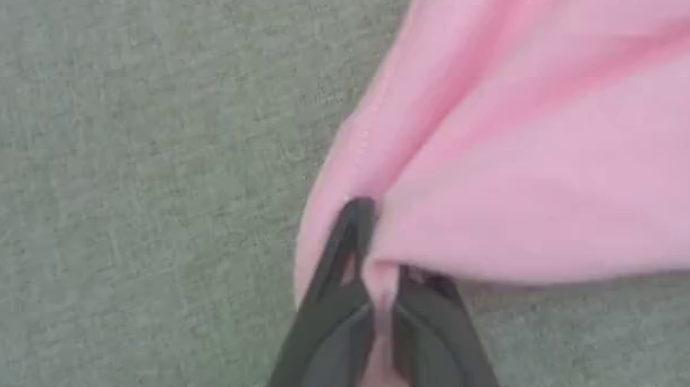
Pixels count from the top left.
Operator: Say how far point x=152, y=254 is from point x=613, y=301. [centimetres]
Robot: 11.5 cm.
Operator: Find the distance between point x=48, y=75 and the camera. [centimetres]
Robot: 15.7 cm.
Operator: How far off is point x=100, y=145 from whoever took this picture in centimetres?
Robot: 15.0 cm.
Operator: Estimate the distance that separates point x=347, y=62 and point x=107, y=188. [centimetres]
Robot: 7.1 cm.
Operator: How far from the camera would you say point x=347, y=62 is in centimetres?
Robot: 14.7 cm.
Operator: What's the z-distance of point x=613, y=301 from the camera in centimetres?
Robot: 13.7 cm.
